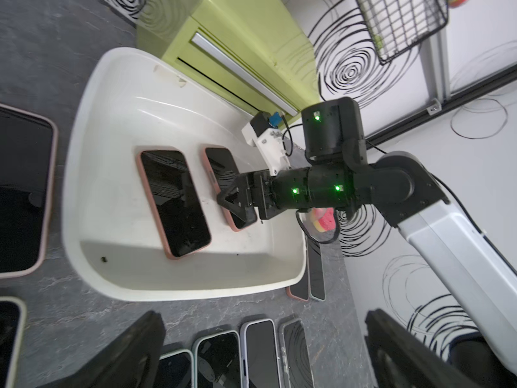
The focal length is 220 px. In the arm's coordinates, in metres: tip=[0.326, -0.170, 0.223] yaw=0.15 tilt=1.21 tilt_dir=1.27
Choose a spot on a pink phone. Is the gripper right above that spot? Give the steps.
Pink phone: pixel (218, 162)
Where the gripper would land: (102, 326)
Gap right in the image: about 0.101 m
Gap up in the image: about 0.249 m
Image right, in the arm's axes = (cos(yaw), sin(yaw)) = (cos(0.15), sin(0.15)) = (0.989, 0.149)
Image up, in the arm's axes = (-sin(yaw), cos(yaw)) = (-0.149, 0.989)
Move = gap right * image right + gap up * image up = 0.101 * (0.989, 0.149) + 0.249 * (-0.149, 0.989) = (0.063, 0.261) m
Goal = tip + move = (0.326, -0.170) + (0.063, 0.261) = (0.389, 0.091) m
Length of the move = sqrt(0.063^2 + 0.261^2) = 0.268 m
Lined up (within 0.02 m)? 0.268 >= 0.02, so no
